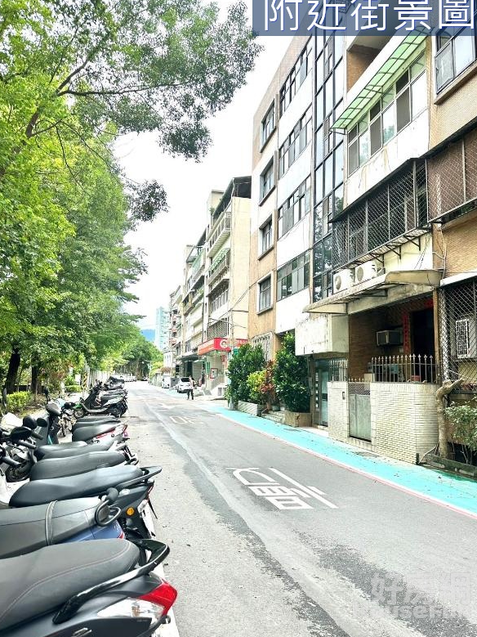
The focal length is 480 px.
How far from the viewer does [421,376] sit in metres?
11.6

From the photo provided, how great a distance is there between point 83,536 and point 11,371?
18208 mm

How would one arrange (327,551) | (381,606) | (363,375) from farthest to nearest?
(363,375)
(327,551)
(381,606)

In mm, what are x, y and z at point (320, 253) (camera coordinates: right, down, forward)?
(3056, -2431, 17850)

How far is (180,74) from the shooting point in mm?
10661

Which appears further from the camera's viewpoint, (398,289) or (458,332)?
(398,289)

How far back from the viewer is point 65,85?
11009 millimetres

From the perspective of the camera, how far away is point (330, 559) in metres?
4.56

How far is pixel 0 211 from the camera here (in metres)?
7.84

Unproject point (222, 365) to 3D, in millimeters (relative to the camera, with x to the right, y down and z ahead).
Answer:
(-1566, 4675, 47401)

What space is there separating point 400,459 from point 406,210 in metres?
5.95

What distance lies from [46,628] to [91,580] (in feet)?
0.76

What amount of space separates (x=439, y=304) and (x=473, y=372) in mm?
1637

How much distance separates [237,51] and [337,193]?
22.2 ft

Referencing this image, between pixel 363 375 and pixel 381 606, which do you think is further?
pixel 363 375

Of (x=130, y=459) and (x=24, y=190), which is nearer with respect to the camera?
(x=130, y=459)

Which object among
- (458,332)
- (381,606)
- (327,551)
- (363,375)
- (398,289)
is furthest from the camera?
(363,375)

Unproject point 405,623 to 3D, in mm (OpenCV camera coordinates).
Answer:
(1169, 2132, 3374)

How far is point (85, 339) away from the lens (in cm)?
1875

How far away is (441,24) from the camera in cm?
1060

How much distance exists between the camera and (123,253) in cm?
2784

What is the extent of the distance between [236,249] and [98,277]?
65.7 ft

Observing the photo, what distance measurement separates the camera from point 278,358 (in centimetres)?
1884
